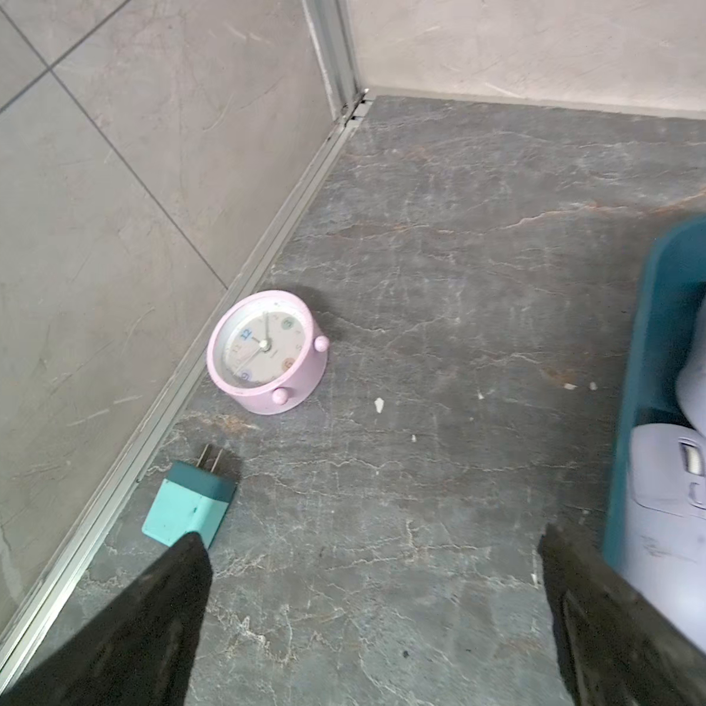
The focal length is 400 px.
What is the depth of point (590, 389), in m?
0.260
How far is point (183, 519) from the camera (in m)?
0.250
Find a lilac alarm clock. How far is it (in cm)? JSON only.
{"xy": [269, 344], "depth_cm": 29.9}
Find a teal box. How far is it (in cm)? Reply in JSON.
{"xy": [195, 493], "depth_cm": 25.6}
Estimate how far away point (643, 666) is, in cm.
6.2
